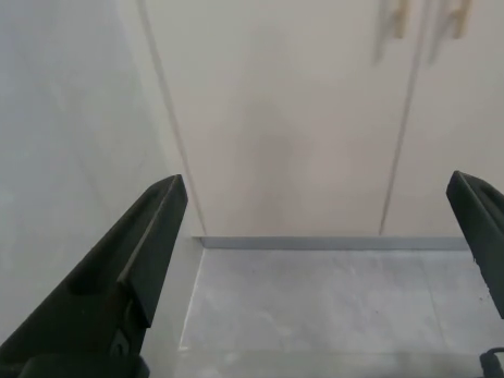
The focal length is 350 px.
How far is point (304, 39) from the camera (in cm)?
51.8
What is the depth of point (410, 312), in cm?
81.1
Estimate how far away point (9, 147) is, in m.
0.373
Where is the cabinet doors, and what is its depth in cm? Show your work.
Location: (294, 109)
Opposite edges: (176, 117), (403, 117)
Span in the image = 403 - 176 = 227 px
Physical span ~ 39.3 cm
Distance = focal length * physical span / span in the image = 350 * 39.3 / 227 = 60.6 cm
